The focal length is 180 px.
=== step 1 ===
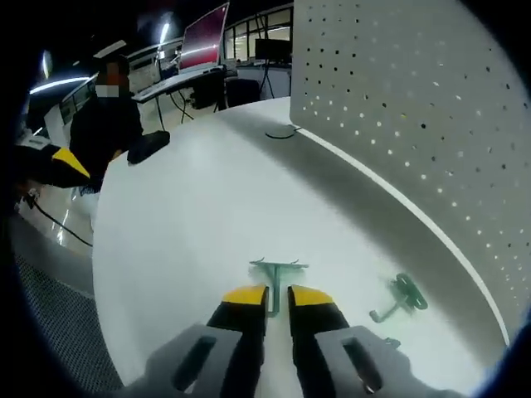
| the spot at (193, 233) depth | 6.2 inches |
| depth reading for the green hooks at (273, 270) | 5.3 inches |
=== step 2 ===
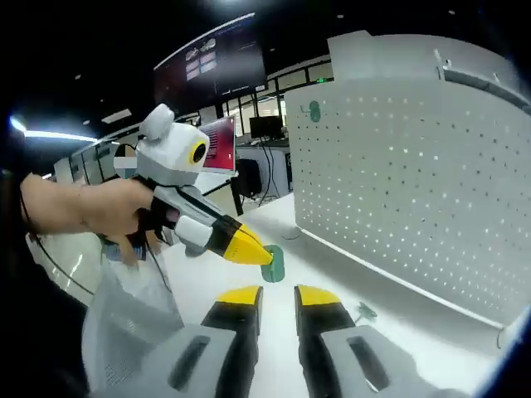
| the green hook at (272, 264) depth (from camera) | 6.8 inches |
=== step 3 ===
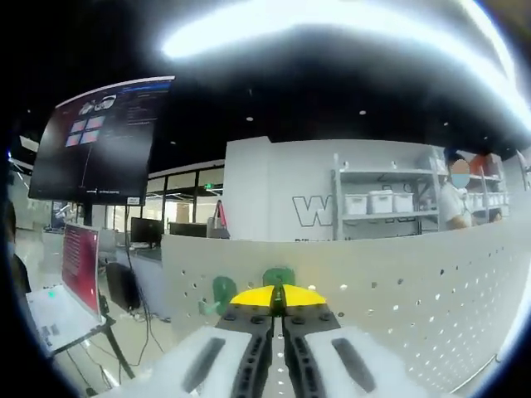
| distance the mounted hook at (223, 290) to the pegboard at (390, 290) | 5.8 inches |
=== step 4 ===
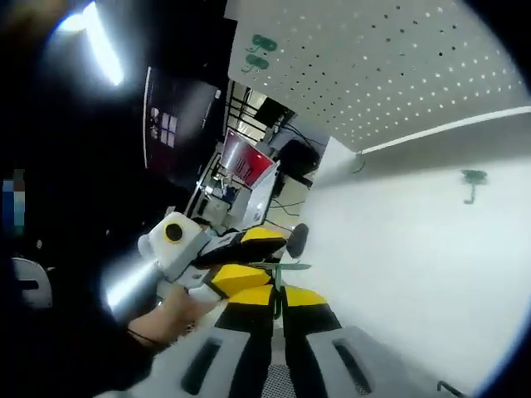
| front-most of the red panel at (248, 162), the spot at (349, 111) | the spot at (349, 111) |
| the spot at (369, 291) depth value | 8.6 inches |
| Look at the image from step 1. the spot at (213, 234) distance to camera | 6.2 inches |
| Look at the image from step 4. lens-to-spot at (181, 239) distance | 7.3 inches |
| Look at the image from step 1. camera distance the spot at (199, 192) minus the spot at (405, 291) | 3.4 inches |
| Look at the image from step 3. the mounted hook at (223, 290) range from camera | 5.6 inches |
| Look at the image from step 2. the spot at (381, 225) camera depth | 11.2 inches |
